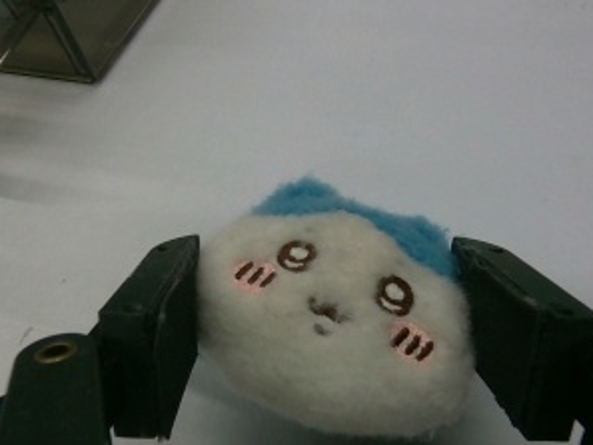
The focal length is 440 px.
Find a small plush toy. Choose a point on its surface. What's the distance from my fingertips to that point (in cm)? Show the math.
Where the fingertips would meet: pixel (321, 264), depth: about 11.2 cm
Small plush toy: pixel (336, 324), depth: about 7.4 cm
Ahead = object depth - fingertip depth = 7.4 - 11.2 = -3.8 cm
Right of the fingertips: about 0.0 cm
Down from the fingertips: about 0.8 cm
Total distance = sqrt(ahead^2 + right^2 + down^2) = sqrt((-3.8)^2 + 0.0^2 + 0.8^2) = 3.9 cm
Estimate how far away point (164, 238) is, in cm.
14.7
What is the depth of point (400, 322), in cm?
7.5
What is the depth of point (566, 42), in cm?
18.4
